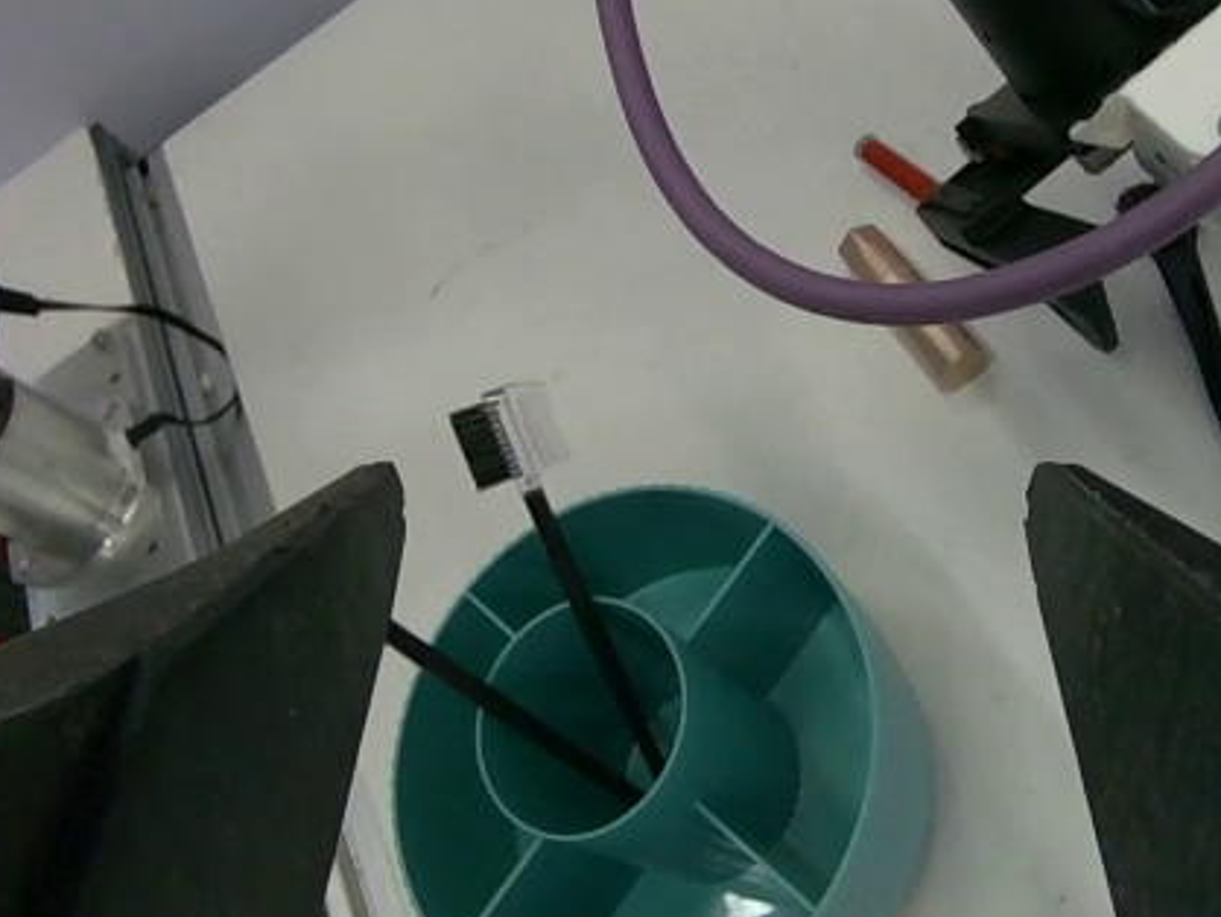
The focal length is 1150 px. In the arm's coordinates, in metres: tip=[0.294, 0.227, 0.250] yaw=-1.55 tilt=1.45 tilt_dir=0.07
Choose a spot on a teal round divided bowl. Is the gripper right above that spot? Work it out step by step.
Teal round divided bowl: pixel (874, 801)
Going straight down, the gripper lands at: (1016, 834)
Gap right in the image ≈ -0.024 m
Gap up in the image ≈ -0.004 m
Image right, in the arm's axes = (cos(yaw), sin(yaw)) = (cos(-1.55), sin(-1.55)) = (0.021, -1.000)
Image up, in the arm's axes = (-sin(yaw), cos(yaw)) = (1.000, 0.021)
Move = gap right × image right + gap up × image up = -0.024 × (0.021, -1.000) + (-0.004) × (1.000, 0.021) = (-0.005, 0.024) m
Goal = tip + move = (0.294, 0.227) + (-0.005, 0.024) = (0.289, 0.251) m
Length of the move = √((-0.005)² + 0.024²) = 0.025 m
Lined up (within 0.02 m)? 0.025 ≥ 0.02, so no
